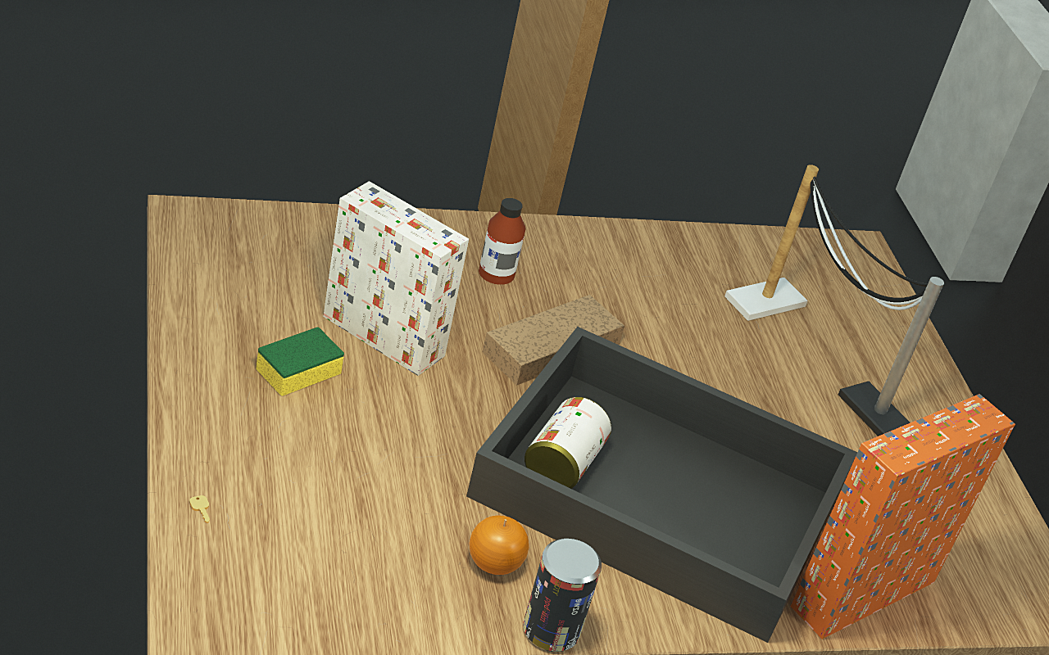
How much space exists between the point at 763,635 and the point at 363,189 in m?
0.75

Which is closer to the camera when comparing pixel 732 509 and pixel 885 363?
pixel 732 509

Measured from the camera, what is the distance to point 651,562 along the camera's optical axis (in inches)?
74.59

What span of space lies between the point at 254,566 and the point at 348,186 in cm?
225.3

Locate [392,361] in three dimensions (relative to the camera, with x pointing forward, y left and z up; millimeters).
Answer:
(2143, 174, -45)

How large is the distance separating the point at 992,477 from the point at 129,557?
1.56m

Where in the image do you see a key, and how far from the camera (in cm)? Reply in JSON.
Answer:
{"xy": [200, 506], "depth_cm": 187.5}

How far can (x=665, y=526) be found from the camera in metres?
1.99

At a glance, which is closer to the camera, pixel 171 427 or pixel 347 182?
pixel 171 427

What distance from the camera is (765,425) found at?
2084 millimetres

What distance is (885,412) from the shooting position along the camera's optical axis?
222.4 centimetres

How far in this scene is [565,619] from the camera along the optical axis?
5.807 ft

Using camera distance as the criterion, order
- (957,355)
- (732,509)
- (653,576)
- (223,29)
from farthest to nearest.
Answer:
(223,29), (957,355), (732,509), (653,576)

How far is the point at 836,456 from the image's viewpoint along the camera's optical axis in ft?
6.76

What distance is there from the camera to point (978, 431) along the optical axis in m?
1.82

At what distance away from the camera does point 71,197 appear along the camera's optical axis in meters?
3.74

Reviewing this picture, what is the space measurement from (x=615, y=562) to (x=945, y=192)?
255.8 centimetres

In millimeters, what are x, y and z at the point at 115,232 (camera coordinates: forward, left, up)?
(3674, 931, 217)
